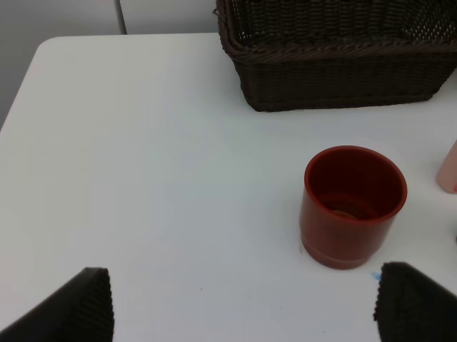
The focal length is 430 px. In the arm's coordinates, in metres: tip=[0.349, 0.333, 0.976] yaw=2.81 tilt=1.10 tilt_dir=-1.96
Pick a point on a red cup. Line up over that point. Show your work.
Red cup: pixel (353, 203)
Spot straight below the gripper: below the picture
Offset right in the picture ≈ 0.145 m
Offset up in the picture ≈ 0.201 m
Picture right, in the arm's axes = (cos(yaw), sin(yaw)) = (cos(2.81), sin(2.81)) = (-0.946, 0.326)
Picture up, in the arm's axes = (-sin(yaw), cos(yaw)) = (-0.326, -0.946)
Move = offset right · picture right + offset up · picture up = 0.145 · (-0.946, 0.326) + 0.201 · (-0.326, -0.946) = (-0.203, -0.143) m
Goal = tip + move = (0.349, 0.333) + (-0.203, -0.143) = (0.146, 0.190) m
Length of the move = √((-0.203)² + (-0.143)²) = 0.248 m
Already lined up (within 0.02 m)? 0.248 ≥ 0.02, so no
